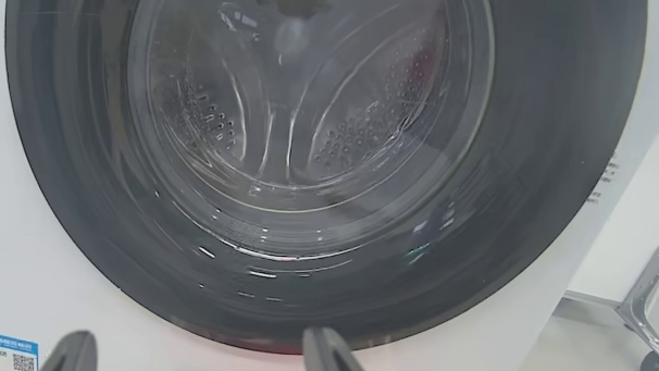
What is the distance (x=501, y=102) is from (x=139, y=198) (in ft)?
0.983

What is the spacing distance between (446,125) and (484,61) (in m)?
0.053

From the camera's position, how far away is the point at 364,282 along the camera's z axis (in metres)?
0.484

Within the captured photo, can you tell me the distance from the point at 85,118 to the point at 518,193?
1.152ft

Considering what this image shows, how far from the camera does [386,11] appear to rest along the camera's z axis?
0.463 metres

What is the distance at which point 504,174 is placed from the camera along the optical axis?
1.528 feet

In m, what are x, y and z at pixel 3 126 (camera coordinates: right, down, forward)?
(-0.274, -0.056, 0.421)

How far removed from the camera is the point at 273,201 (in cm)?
50.4

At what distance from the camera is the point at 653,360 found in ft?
3.493

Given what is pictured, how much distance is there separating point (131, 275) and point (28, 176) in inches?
5.09

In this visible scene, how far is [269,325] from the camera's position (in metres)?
0.481

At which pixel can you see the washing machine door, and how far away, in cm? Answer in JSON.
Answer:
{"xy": [61, 143], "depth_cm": 42.5}

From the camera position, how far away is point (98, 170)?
1.444 ft

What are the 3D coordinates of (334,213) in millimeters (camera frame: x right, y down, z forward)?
(4, 26, 501)

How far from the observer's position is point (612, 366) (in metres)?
1.058
